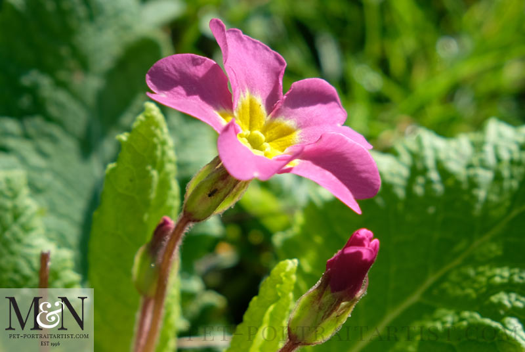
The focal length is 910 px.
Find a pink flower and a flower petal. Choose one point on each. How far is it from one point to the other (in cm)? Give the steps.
Pink flower: at (268, 117), depth ≈ 11.4 cm
Flower petal: at (315, 111), depth ≈ 11.3 cm
Offset across the image ≈ 0.6 cm
Depth offset = 11.4 - 11.3 = 0.1 cm
Total distance = √(offset across the image² + depth offset²) = √(0.6² + 0.1²) = 0.6 cm
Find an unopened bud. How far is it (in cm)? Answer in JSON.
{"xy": [334, 291], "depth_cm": 10.5}
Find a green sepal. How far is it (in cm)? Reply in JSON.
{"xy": [319, 314], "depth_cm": 10.7}
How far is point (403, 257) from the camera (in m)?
0.14
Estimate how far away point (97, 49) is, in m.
0.16
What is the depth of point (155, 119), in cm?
12.1
